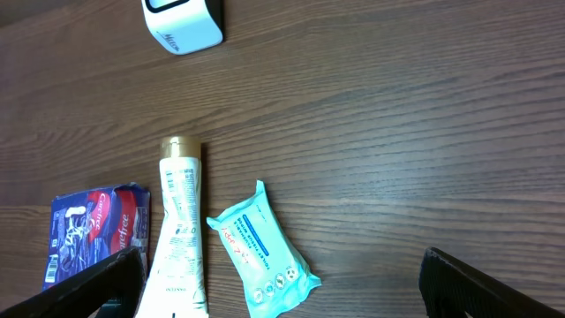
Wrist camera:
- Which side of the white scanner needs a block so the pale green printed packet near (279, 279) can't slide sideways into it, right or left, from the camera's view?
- Right.
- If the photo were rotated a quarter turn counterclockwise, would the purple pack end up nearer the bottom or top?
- Bottom.
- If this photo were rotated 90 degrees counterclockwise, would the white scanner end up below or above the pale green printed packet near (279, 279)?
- Below.
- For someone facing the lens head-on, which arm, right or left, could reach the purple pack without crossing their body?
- Right.
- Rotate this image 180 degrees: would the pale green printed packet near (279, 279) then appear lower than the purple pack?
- No.
